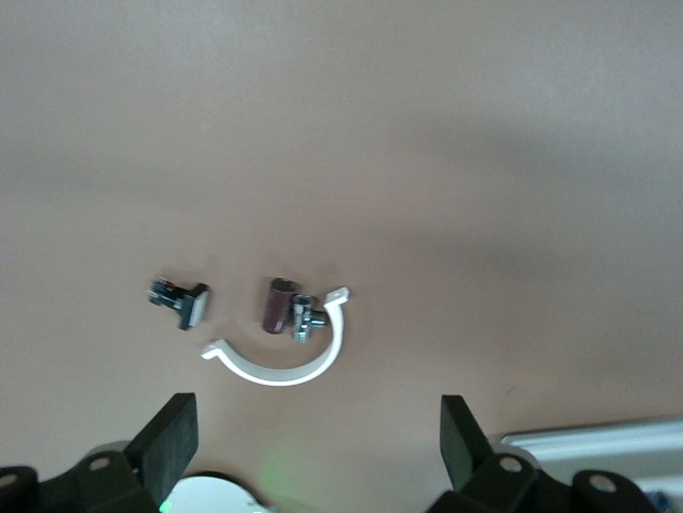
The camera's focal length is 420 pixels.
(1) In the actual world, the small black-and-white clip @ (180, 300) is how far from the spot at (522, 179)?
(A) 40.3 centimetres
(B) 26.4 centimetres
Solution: A
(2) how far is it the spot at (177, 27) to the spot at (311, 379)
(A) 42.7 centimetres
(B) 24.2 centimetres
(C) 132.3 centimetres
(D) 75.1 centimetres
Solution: A
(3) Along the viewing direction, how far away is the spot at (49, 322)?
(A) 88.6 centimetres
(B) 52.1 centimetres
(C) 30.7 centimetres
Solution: B
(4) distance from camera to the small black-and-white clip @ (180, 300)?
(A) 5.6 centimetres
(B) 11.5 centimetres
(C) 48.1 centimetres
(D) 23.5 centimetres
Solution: C
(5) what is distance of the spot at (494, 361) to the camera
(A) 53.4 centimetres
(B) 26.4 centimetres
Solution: A
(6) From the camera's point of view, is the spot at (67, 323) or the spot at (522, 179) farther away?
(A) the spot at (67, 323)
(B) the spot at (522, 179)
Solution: A
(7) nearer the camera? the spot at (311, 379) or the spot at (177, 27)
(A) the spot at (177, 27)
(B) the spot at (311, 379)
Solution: A
